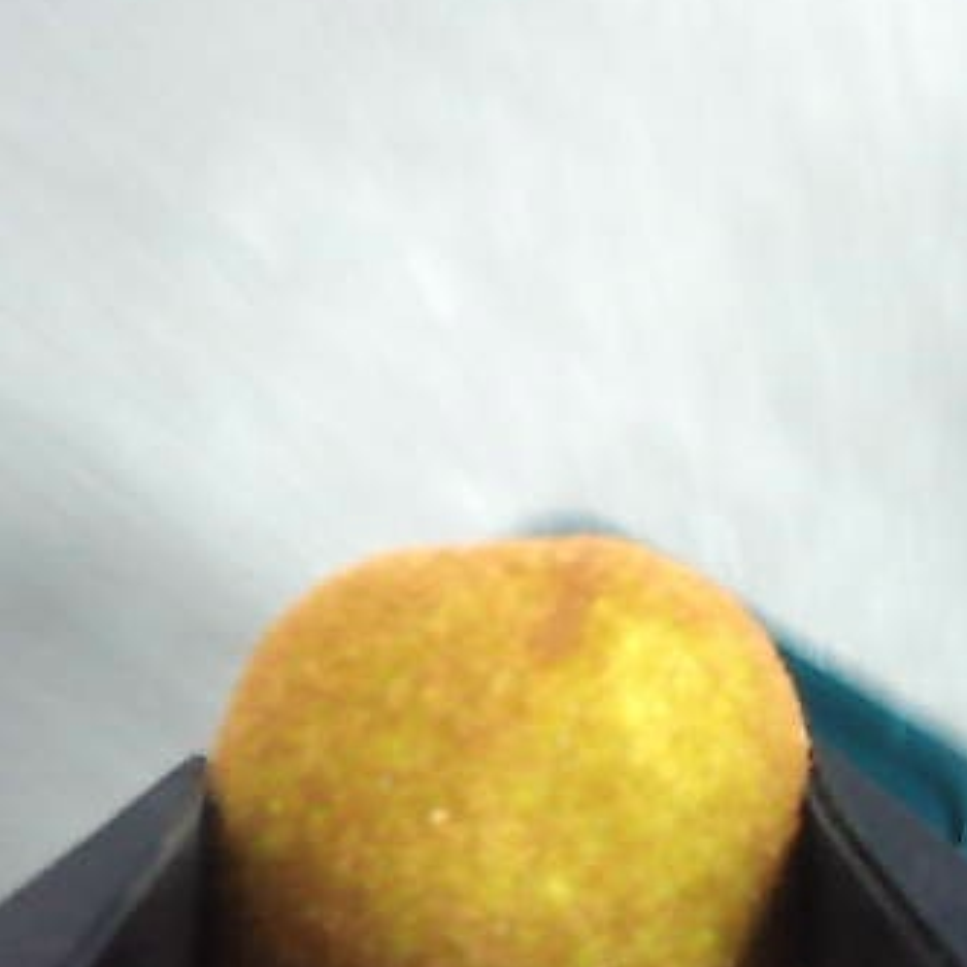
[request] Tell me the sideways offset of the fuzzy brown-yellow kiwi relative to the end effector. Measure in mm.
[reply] left: 1 mm
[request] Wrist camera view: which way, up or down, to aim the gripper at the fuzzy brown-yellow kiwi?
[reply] up
